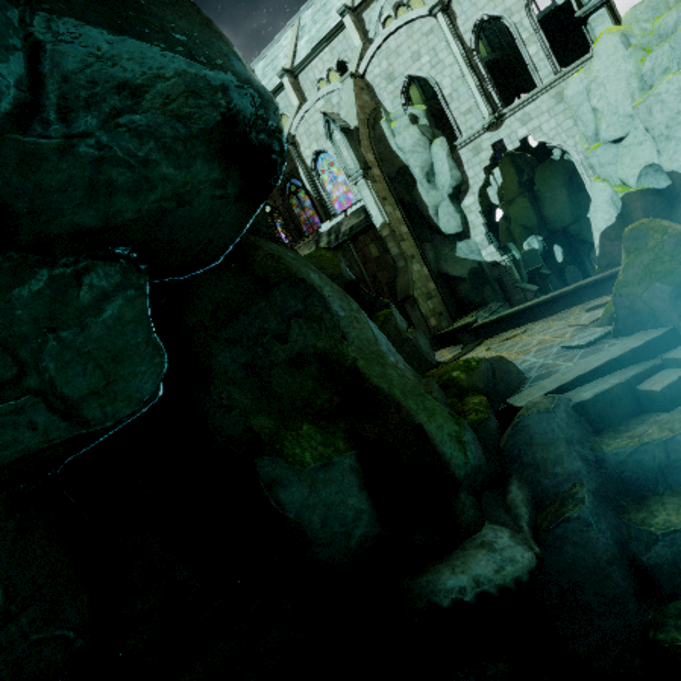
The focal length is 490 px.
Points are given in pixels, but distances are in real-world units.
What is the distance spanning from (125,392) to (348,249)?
71.5 feet

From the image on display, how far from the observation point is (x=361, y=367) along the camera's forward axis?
771 centimetres

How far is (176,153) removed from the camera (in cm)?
543

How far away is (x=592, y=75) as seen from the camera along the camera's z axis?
16.4 meters

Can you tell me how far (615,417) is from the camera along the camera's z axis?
884 centimetres

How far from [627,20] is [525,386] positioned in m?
14.1

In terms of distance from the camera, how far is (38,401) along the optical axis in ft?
15.2

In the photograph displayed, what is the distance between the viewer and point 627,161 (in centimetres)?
1629

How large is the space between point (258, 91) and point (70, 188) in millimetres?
2909

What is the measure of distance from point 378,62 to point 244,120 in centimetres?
2425

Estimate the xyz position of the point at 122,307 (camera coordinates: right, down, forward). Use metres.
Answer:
(-2.39, -0.38, 5.51)

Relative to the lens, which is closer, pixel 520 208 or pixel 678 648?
pixel 678 648

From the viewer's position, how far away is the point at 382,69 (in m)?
26.4

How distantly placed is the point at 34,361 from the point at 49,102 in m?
2.42

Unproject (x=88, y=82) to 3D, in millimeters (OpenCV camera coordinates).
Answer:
(-2487, -2572, 4899)

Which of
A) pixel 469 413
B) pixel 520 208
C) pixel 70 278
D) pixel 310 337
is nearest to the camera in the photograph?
pixel 70 278

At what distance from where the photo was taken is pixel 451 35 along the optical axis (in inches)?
912

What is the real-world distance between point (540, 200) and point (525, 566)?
34.7m

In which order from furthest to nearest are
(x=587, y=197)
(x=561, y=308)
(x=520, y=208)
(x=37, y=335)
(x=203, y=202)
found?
(x=520, y=208), (x=587, y=197), (x=561, y=308), (x=203, y=202), (x=37, y=335)

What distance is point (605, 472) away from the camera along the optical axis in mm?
8022

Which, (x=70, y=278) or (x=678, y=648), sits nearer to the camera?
(x=70, y=278)

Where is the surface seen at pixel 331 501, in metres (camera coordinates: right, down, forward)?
(-0.10, 2.03, 6.25)
